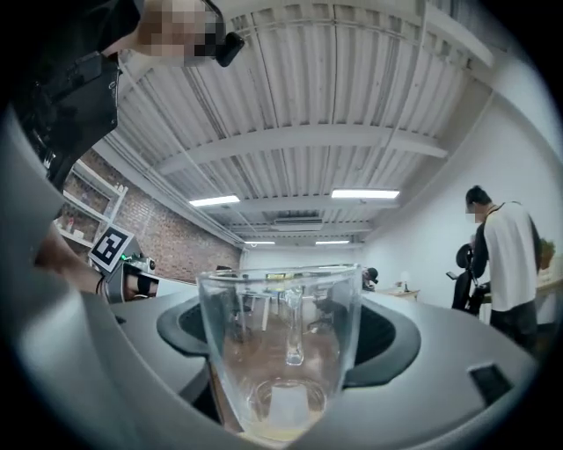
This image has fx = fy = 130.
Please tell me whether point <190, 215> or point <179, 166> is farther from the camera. point <190, 215>
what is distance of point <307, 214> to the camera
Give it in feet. 12.7
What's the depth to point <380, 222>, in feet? 11.4
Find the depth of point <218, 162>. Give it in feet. 6.9
